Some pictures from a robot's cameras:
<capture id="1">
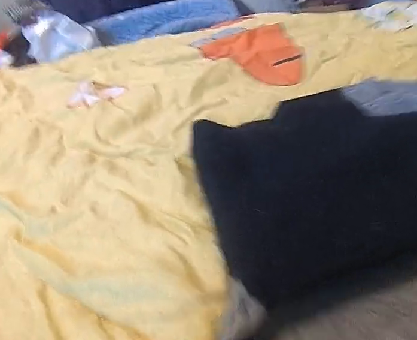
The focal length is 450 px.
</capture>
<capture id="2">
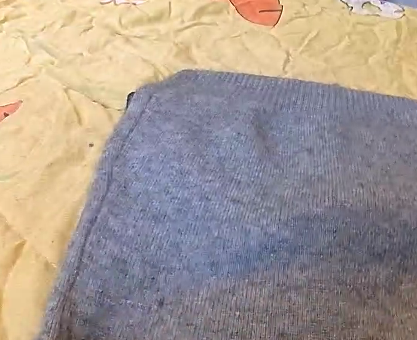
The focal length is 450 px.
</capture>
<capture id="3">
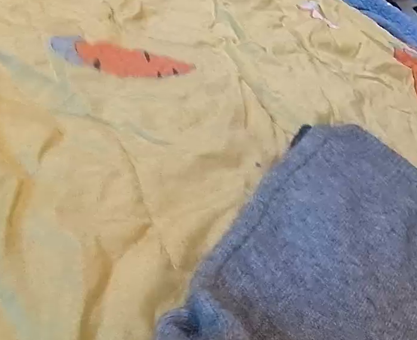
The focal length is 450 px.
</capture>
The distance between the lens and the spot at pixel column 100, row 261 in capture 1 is 22.2 centimeters.
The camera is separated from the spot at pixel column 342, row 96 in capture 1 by 31.3 centimeters.
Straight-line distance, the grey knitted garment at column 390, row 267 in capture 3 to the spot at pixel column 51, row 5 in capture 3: 30.6 centimeters.
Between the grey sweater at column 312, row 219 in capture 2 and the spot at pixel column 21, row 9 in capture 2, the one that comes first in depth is the grey sweater at column 312, row 219 in capture 2.
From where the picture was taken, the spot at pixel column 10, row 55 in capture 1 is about 67.0 centimeters away.
